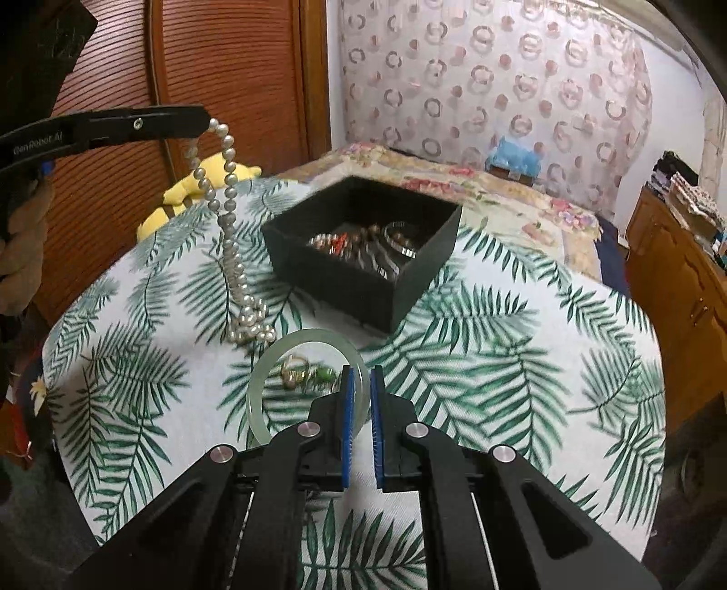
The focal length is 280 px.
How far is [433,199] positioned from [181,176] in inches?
37.85

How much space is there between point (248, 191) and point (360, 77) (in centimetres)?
201.4

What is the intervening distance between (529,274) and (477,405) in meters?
0.161

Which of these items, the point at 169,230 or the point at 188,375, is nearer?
the point at 188,375

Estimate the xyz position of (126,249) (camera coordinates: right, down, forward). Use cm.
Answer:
(-82.6, -20.0, 70.9)

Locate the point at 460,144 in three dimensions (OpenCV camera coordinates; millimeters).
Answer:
(708, -1165, 1688)

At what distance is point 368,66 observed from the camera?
1545 millimetres

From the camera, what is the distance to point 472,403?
6.59 inches

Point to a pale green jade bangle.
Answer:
(273, 368)

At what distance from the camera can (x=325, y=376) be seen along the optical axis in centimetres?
18.3

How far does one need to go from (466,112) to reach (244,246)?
195.1 centimetres

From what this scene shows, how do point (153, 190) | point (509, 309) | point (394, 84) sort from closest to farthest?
point (509, 309) → point (153, 190) → point (394, 84)

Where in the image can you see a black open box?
(364,268)

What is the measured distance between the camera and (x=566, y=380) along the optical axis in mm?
169

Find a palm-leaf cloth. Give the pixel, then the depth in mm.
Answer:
(523,345), 195 mm

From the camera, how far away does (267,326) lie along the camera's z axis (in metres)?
0.209

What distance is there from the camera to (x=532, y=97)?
3.869ft

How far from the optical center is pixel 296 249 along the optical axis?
20.3cm

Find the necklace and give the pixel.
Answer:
(230,218)

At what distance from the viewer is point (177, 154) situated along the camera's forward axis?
716 mm

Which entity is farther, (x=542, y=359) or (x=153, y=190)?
(x=153, y=190)
